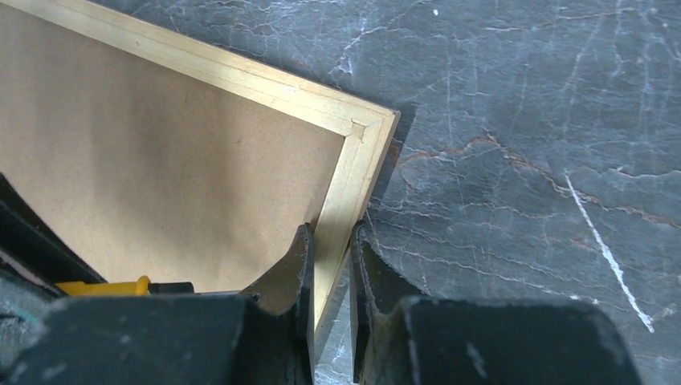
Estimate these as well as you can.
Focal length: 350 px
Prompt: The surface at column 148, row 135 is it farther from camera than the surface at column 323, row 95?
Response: Yes

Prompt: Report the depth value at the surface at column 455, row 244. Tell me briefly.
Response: Somewhere near 144 millimeters.

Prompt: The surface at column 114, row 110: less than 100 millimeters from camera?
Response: No

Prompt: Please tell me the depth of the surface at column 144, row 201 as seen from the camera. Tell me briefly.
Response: Approximately 180 millimeters.

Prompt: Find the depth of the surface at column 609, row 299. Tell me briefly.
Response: Somewhere near 131 millimeters.

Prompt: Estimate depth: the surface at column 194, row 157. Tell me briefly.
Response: Estimated at 164 millimeters.

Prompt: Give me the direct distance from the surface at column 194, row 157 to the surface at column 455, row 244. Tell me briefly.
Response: ~125 millimeters

